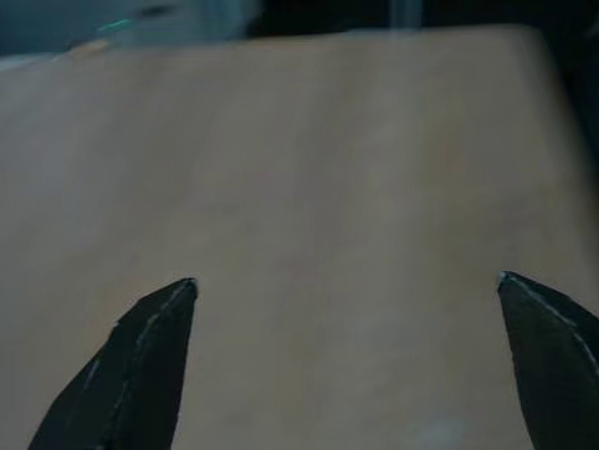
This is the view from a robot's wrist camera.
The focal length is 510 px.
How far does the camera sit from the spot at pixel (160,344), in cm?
8.4

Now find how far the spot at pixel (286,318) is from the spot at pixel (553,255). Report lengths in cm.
13.8

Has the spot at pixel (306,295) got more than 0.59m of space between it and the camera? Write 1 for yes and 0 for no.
0

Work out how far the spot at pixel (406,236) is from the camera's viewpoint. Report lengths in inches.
10.9

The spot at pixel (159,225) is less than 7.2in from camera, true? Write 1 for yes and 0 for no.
0

